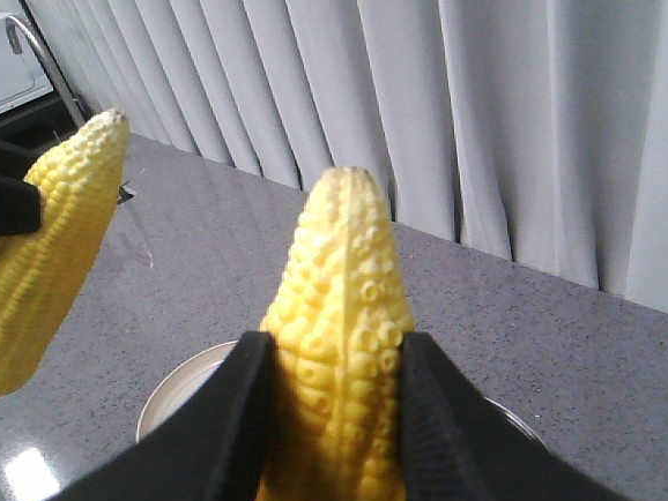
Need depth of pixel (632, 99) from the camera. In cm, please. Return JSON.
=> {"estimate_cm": 54}
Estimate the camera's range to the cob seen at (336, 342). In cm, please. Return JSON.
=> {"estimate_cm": 11}
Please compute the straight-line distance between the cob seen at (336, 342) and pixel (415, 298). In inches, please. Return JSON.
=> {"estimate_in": 26}
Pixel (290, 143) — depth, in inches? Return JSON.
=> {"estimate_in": 42}
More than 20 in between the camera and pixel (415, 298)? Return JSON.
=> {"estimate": true}
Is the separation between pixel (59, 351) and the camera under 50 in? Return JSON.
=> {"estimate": true}
